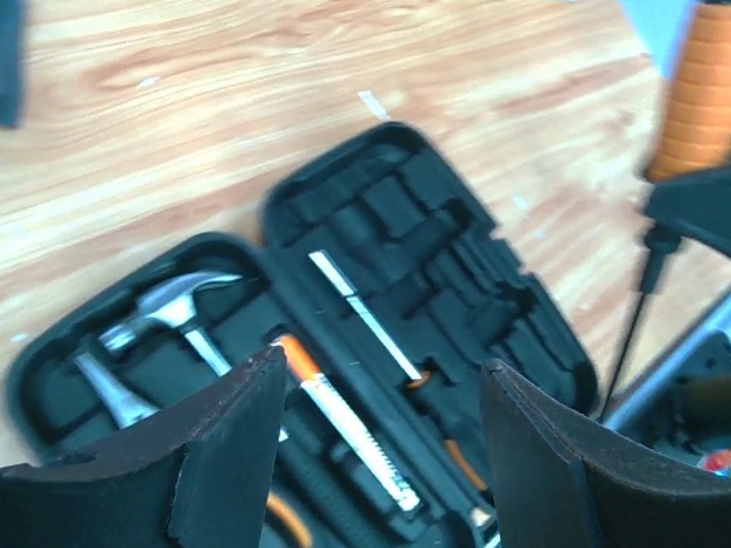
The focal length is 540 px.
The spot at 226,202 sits 337mm from the camera.
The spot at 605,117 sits 526mm from the camera.
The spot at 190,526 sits 77mm from the camera.
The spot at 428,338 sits 341mm from the camera.
